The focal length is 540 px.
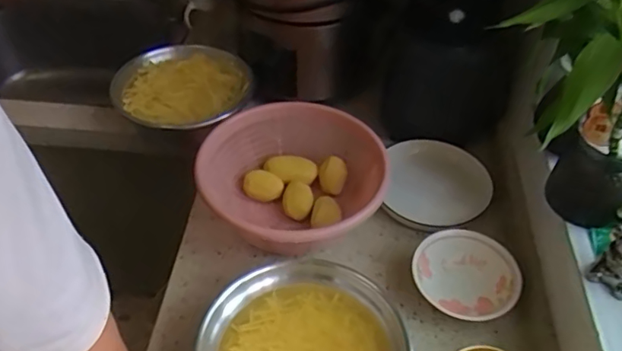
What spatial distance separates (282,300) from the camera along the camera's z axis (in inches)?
28.61

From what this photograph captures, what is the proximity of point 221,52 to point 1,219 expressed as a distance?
81.5 centimetres

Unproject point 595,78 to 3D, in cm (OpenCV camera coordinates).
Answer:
(24.8, -8.3, 47.2)

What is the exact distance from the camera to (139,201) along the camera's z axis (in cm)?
101.6

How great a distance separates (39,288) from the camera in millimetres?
319

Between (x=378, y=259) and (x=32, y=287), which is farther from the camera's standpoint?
(x=378, y=259)

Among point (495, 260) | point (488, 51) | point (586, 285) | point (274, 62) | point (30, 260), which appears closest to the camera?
point (30, 260)

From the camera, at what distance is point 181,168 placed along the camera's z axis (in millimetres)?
991

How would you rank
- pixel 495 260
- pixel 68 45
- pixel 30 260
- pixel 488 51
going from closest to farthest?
pixel 30 260 → pixel 495 260 → pixel 488 51 → pixel 68 45

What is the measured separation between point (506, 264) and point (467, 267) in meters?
0.055

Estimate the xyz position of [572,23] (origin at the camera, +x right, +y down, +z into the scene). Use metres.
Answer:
(0.262, -0.151, 0.547)

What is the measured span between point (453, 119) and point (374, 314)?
0.569 meters

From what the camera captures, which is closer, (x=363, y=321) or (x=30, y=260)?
(x=30, y=260)

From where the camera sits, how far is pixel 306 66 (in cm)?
102.0

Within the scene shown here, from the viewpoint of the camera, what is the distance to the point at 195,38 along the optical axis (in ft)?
3.592

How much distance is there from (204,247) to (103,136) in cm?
35.1

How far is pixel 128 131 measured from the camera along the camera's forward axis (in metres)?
1.012

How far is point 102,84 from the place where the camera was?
4.380 ft

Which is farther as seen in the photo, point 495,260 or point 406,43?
point 406,43

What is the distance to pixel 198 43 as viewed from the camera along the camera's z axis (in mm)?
1084

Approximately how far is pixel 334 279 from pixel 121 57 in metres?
0.892

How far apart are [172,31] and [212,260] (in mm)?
688

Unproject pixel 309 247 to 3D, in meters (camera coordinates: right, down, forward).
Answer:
(-0.002, 0.115, 0.842)
